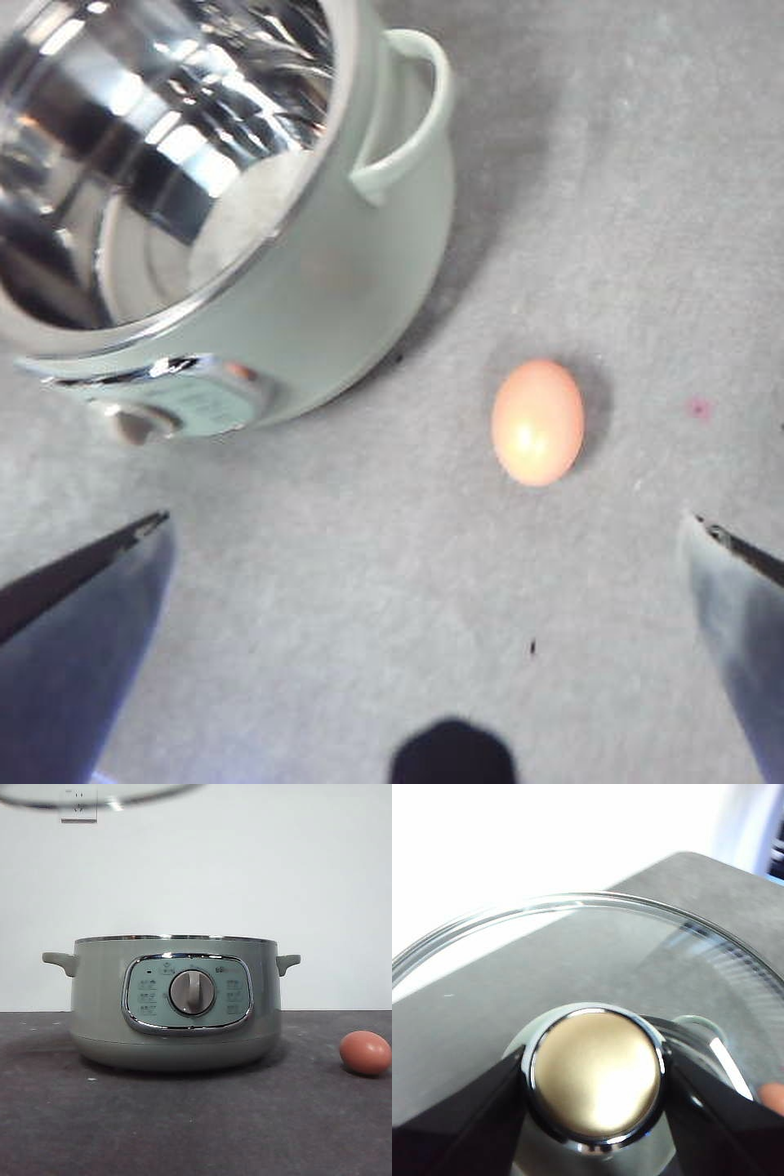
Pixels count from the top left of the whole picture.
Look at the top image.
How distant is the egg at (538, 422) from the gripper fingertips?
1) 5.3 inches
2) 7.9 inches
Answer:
2) 7.9 inches
